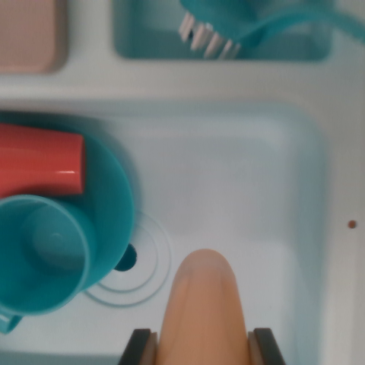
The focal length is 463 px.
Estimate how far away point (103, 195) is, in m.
0.26
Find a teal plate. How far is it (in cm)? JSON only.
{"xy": [112, 198], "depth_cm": 25.5}
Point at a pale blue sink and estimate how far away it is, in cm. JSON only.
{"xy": [262, 190], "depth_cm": 26.3}
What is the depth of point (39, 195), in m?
0.23
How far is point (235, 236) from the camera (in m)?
0.27
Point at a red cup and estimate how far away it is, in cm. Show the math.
Pixel: (22, 160)
Endpoints: (22, 125), (22, 193)
Size in pixels = 193 − 125 = 68 px
True size ≈ 3.3 cm
Distance = focal length × true size ÷ size in pixels = 463 × 3.3 ÷ 68 = 22.5 cm
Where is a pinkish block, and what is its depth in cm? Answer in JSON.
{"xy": [7, 34], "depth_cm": 18.1}
